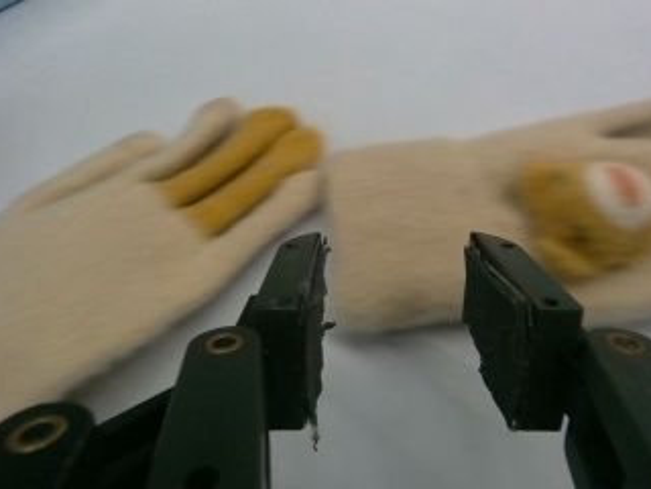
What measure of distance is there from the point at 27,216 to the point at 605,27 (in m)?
0.279

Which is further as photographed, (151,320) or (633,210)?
(151,320)

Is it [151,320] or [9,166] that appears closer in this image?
[151,320]

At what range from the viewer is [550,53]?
0.212 m

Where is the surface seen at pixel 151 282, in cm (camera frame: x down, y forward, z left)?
(1.2, 15.1, 5.7)

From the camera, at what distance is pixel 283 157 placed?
0.174 metres

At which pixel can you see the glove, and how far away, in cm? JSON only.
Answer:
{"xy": [436, 214], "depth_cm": 13.9}

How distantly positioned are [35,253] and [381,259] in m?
0.119

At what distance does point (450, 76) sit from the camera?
8.27 inches

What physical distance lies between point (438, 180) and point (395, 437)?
0.082 meters

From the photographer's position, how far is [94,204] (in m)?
0.167

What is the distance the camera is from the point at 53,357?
14.1cm

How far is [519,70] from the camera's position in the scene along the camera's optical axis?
0.681ft

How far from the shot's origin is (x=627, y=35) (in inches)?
8.41

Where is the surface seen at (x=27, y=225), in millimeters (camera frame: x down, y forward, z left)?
(-7, 165, 106)

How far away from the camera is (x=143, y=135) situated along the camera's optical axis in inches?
7.78

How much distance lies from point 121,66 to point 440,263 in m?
0.208

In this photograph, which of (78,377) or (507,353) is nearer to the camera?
(507,353)
